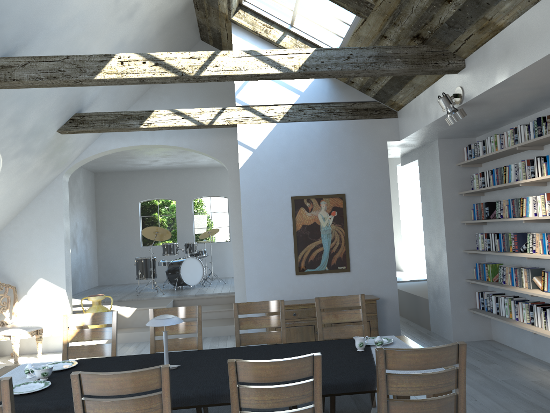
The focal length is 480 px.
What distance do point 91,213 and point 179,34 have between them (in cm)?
672

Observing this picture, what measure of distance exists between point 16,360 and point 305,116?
517 cm

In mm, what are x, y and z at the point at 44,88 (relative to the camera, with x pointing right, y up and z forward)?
(-2526, 1294, 5228)

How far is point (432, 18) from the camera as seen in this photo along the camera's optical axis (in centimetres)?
425

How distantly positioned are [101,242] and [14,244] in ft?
16.9

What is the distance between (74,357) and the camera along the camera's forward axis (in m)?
4.13

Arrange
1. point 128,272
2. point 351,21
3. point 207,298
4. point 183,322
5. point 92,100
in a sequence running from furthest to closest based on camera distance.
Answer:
1. point 128,272
2. point 207,298
3. point 92,100
4. point 351,21
5. point 183,322

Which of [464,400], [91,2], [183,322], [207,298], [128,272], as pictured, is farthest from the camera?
[128,272]

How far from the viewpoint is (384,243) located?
6.43 m

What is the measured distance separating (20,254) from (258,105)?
433 centimetres

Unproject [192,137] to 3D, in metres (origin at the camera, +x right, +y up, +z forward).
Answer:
(-1.31, 1.09, 7.60)

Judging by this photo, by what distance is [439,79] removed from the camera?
520 cm

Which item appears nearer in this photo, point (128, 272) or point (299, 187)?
point (299, 187)

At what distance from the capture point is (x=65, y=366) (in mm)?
3414

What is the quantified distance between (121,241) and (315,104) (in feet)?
25.7

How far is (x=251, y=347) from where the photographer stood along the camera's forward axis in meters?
3.69

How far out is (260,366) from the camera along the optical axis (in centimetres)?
231

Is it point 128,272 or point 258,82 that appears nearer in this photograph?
point 258,82

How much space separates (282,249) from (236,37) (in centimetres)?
292

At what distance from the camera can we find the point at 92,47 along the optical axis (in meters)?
5.34

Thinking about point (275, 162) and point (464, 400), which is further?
point (275, 162)

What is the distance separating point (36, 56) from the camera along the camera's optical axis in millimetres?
4302

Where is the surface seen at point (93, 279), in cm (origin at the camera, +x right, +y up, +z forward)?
(-456, -184, 1195)
